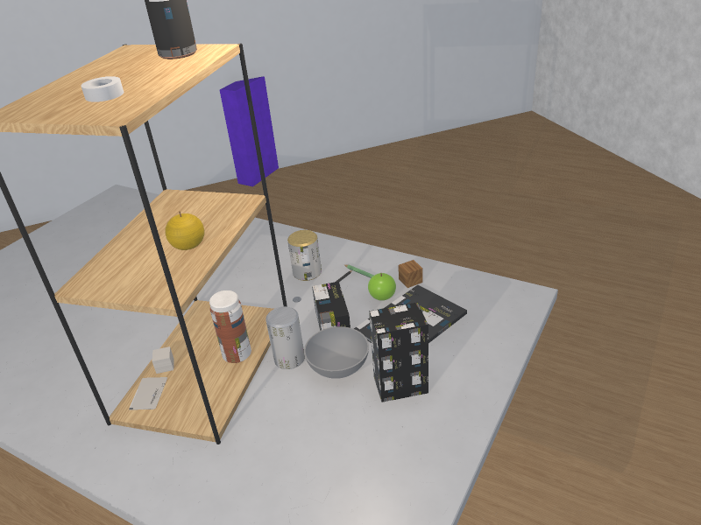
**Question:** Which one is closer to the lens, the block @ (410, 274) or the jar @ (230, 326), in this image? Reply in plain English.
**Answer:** The jar is closest.

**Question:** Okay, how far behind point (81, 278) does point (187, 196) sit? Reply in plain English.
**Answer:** About 0.22 metres further away.

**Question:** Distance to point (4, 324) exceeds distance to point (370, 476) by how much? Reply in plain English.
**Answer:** Something like 0.43 metres.

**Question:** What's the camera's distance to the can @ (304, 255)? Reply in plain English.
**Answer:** Estimated at 1.47 metres.

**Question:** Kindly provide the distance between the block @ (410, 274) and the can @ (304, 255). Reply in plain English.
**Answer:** About 0.26 metres apart.

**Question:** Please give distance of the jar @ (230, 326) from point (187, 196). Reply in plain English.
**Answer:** Just about 0.29 metres.

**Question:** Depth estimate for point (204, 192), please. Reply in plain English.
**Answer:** 1.27 metres or so.

